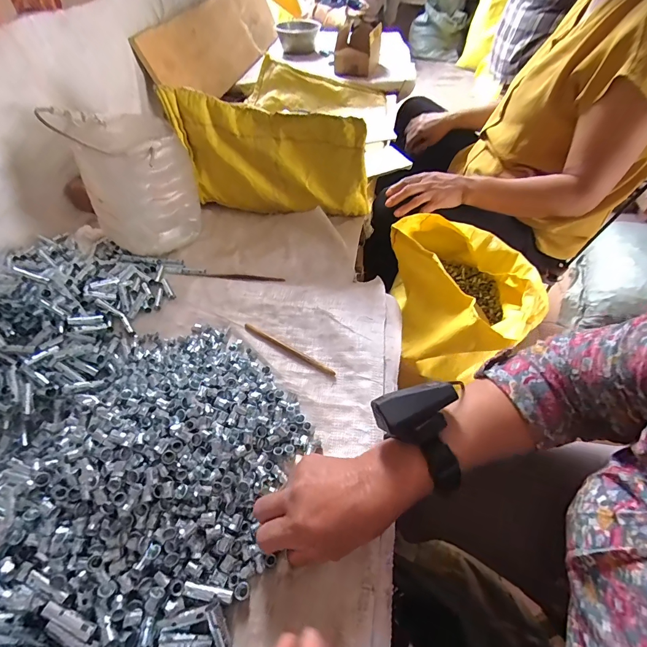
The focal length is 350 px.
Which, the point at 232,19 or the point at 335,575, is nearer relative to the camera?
the point at 335,575

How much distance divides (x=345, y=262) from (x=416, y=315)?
0.147 metres

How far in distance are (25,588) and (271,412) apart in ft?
0.764

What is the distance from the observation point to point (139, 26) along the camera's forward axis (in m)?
0.691

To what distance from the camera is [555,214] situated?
2.292ft

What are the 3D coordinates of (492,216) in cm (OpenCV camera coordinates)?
(34.8, -22.0, 73.1)

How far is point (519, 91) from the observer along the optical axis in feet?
2.439

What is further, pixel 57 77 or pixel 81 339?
pixel 57 77

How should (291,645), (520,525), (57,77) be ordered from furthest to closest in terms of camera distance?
(57,77), (520,525), (291,645)

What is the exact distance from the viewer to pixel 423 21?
200.7 centimetres

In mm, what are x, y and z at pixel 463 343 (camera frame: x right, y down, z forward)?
(192, 27, 487)

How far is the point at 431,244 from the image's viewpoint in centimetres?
74.1

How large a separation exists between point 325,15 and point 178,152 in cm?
157.6

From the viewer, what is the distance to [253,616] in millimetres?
288

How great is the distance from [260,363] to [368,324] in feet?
0.498

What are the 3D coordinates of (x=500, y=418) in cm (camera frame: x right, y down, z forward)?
(15.7, 8.4, 31.3)

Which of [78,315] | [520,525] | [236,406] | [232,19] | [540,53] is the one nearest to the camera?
[236,406]

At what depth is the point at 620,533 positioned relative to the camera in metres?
0.245

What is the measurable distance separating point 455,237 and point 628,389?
1.630 feet

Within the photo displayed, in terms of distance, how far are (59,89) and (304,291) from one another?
51.3 centimetres

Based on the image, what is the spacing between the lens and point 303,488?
0.915 ft

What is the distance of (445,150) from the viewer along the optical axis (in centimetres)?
104.0

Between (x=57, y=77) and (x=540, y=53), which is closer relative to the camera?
(x=57, y=77)
